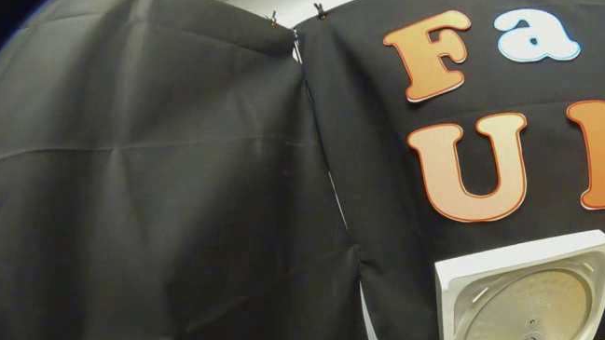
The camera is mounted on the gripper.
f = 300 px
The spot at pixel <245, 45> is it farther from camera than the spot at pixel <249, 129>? Yes
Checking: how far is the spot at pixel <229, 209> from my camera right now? 65.3 centimeters
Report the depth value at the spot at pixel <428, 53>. 78.9 centimeters
